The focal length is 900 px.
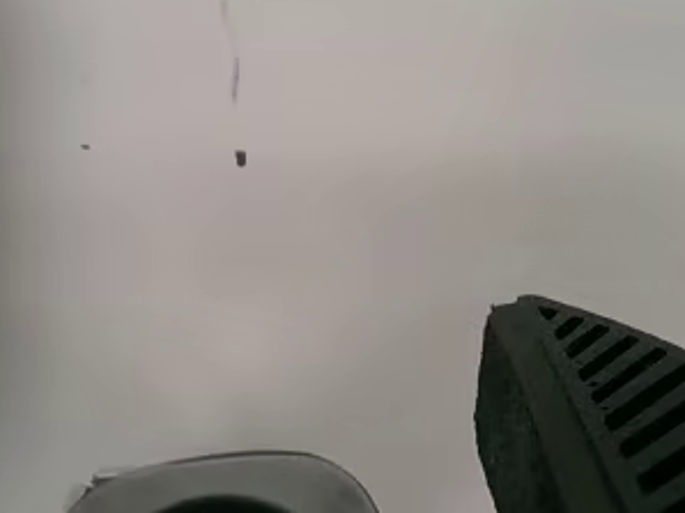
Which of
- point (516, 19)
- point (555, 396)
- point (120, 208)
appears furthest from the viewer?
point (516, 19)

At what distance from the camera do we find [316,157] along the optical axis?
0.34m

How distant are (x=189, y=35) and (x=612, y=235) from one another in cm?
18.1

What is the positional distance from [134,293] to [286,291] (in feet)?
0.18

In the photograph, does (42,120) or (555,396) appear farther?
(42,120)

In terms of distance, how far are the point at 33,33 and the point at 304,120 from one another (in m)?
0.11

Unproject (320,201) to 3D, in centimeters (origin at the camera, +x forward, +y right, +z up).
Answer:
(33.3, -0.9, 2.0)

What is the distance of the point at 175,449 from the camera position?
0.29 m

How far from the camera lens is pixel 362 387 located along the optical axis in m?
0.31

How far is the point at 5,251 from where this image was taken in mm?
314

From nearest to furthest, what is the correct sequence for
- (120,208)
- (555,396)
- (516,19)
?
(555,396) < (120,208) < (516,19)

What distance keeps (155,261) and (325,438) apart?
87 mm

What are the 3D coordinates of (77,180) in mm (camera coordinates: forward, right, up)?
(326, -99, 28)

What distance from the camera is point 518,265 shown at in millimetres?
331

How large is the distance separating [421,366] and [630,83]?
14.8cm

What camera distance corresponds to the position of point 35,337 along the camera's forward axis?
30.3 centimetres

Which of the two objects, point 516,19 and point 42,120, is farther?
point 516,19

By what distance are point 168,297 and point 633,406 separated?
233 mm

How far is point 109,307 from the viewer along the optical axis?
1.016 ft

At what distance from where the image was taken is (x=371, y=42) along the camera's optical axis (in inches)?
14.22

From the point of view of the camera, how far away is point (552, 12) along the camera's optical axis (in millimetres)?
375

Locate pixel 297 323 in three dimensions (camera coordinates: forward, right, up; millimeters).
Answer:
(314, -16, -23)
